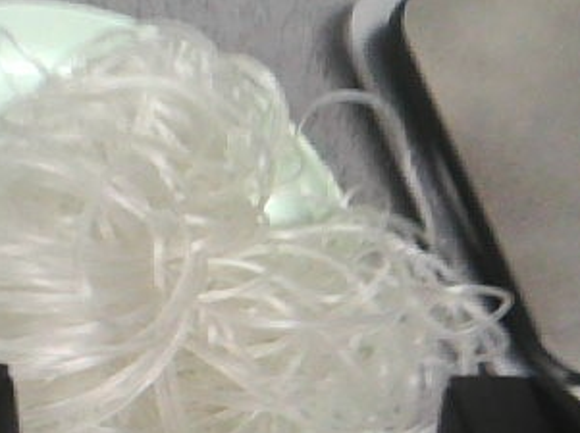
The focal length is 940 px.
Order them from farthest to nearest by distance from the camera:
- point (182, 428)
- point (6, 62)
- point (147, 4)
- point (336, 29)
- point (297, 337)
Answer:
1. point (336, 29)
2. point (147, 4)
3. point (6, 62)
4. point (297, 337)
5. point (182, 428)

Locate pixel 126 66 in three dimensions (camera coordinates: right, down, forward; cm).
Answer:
(-5.0, -4.6, 28.7)

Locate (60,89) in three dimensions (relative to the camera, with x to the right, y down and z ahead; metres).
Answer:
(-0.069, -0.038, 0.281)

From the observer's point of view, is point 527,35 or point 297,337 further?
point 527,35

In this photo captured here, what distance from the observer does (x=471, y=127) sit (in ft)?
0.993

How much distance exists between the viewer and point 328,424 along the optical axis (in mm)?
247

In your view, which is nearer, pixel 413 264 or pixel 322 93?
pixel 413 264

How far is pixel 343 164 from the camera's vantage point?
323mm

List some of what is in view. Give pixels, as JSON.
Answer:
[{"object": "vermicelli", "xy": [145, 318]}]

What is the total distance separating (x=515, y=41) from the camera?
1.070ft

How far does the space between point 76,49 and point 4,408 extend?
0.198 meters

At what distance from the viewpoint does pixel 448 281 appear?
0.300 m

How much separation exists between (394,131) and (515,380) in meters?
0.210

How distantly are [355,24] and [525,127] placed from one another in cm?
6.9

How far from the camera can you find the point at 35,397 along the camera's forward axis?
0.215 m

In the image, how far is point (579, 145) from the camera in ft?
1.052

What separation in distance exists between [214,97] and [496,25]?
103mm

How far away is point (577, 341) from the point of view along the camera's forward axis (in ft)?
0.949
